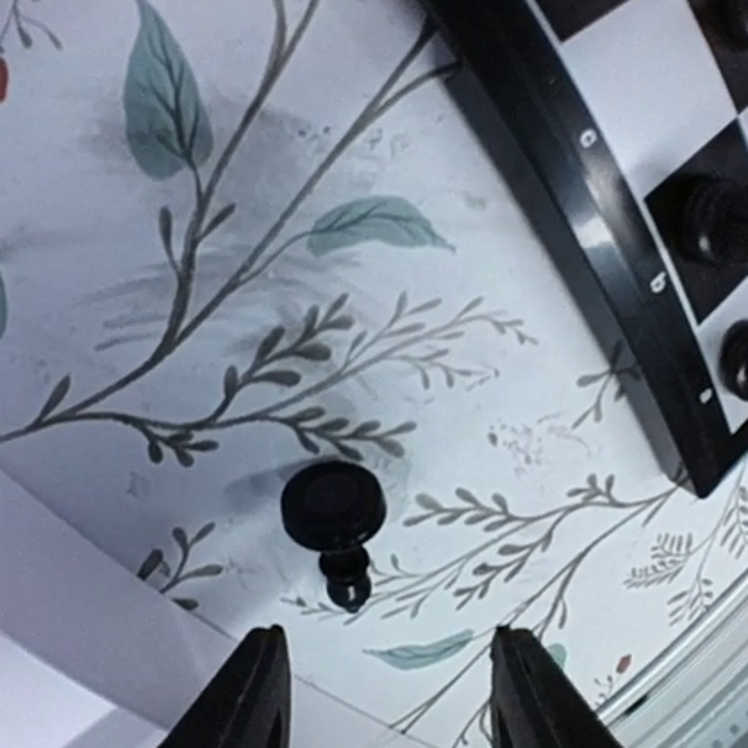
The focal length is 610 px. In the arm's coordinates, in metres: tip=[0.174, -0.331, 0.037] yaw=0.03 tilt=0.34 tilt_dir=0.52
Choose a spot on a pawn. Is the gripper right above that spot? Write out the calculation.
Pawn: at (332, 502)
Where the gripper would land: (352, 565)
Error right in the picture ≈ -0.004 m
Error up in the picture ≈ 0.016 m
Picture right, in the arm's axes = (cos(yaw), sin(yaw)) = (cos(0.03), sin(0.03)) = (1.000, 0.030)
Picture up, in the arm's axes = (-sin(yaw), cos(yaw)) = (-0.030, 1.000)
Move = error right * picture right + error up * picture up = -0.004 * (1.000, 0.030) + 0.016 * (-0.030, 1.000) = (-0.004, 0.016) m
Target = tip + move = (0.174, -0.331) + (-0.004, 0.016) = (0.170, -0.315) m
Distance to move = sqrt((-0.004)^2 + 0.016^2) = 0.016 m
Lined up (within 0.02 m)? 0.016 < 0.02, so yes
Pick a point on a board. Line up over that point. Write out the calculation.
Board: at (602, 59)
Where the gripper would land: (352, 565)
Error right in the picture ≈ 0.044 m
Error up in the picture ≈ 0.097 m
Picture right, in the arm's axes = (cos(yaw), sin(yaw)) = (cos(0.03), sin(0.03)) = (1.000, 0.030)
Picture up, in the arm's axes = (-sin(yaw), cos(yaw)) = (-0.030, 1.000)
Move = error right * picture right + error up * picture up = 0.044 * (1.000, 0.030) + 0.097 * (-0.030, 1.000) = (0.041, 0.098) m
Target = tip + move = (0.174, -0.331) + (0.041, 0.098) = (0.215, -0.233) m
Distance to move = sqrt(0.041^2 + 0.098^2) = 0.106 m
Lined up to begin with (within 0.02 m)? 0.106 >= 0.02, so no
